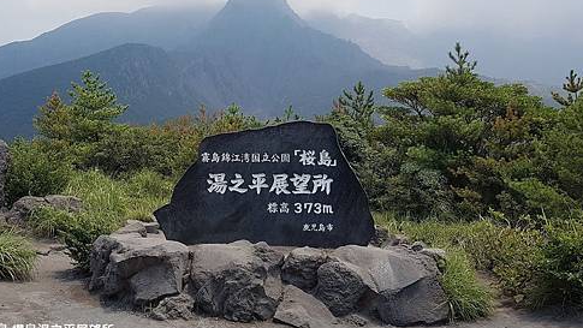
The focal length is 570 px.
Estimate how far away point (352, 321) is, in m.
5.391
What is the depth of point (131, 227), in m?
7.023
